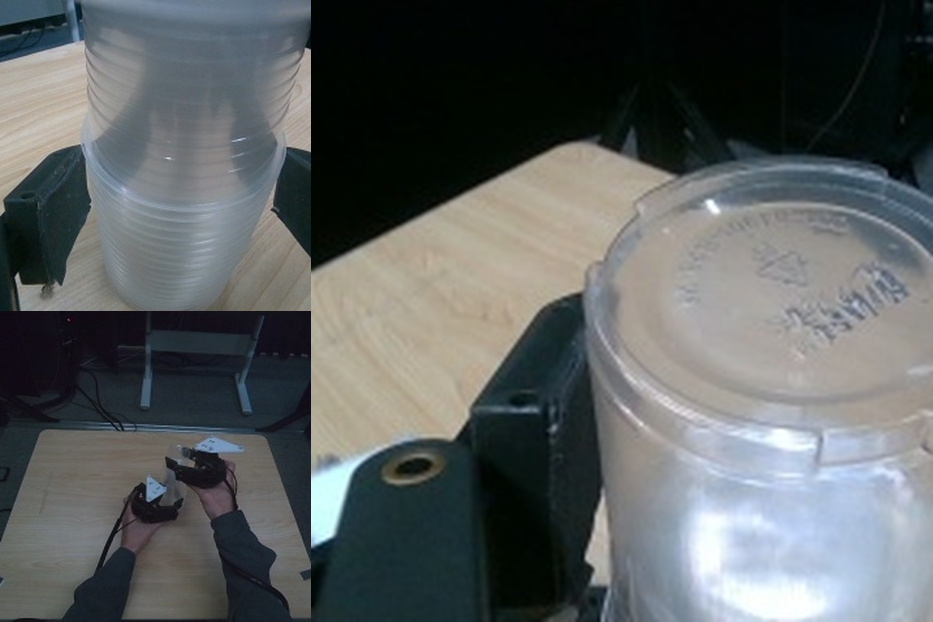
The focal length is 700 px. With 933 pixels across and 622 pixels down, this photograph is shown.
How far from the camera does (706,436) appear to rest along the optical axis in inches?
2.65

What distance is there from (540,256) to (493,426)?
43.3 cm

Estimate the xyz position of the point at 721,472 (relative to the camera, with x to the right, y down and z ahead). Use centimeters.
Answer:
(1.0, 1.6, 6.9)

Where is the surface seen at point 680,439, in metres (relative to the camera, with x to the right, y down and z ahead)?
(0.006, 0.013, 0.070)

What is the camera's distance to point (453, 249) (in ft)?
1.71

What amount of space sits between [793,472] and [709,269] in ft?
0.09

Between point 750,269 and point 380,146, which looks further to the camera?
point 380,146

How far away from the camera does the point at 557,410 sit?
7.4cm

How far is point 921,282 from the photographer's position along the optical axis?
7.6 centimetres

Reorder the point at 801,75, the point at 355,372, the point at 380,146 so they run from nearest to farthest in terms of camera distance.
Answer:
the point at 355,372, the point at 380,146, the point at 801,75

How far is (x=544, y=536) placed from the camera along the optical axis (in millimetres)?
78

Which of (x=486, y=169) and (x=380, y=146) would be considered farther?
(x=486, y=169)

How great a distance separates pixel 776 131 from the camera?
5.310 feet

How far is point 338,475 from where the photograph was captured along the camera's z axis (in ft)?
0.43

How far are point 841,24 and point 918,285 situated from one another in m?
1.50

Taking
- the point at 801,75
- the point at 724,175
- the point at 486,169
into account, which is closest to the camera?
the point at 724,175

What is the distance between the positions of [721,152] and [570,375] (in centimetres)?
157.8

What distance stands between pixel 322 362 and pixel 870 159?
1.38 metres

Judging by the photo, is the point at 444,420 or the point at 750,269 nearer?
the point at 750,269

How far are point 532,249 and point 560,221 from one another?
0.04 metres

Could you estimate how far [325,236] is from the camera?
1.06m

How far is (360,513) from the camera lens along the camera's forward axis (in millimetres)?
65

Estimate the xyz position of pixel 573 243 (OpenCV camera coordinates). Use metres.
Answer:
(-0.032, -0.048, 0.508)
